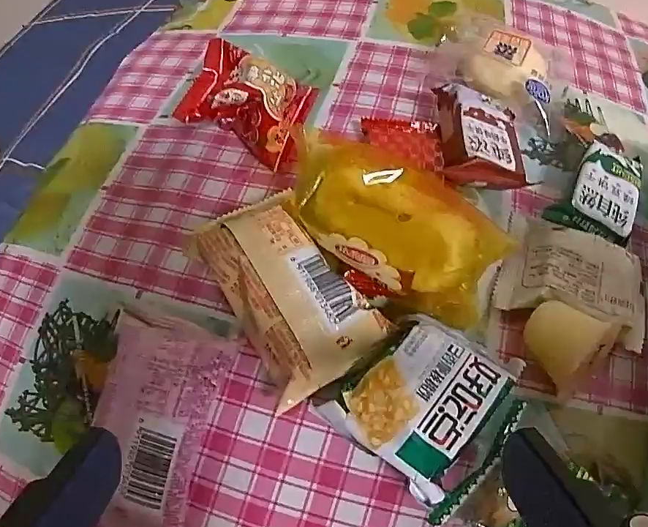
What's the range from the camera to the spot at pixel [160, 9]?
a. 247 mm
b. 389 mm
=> b.
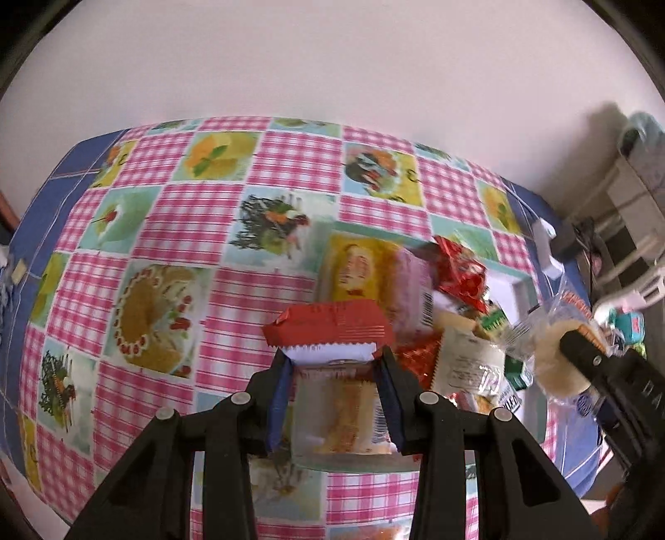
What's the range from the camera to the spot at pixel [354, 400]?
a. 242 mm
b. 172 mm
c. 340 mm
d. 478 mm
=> b.
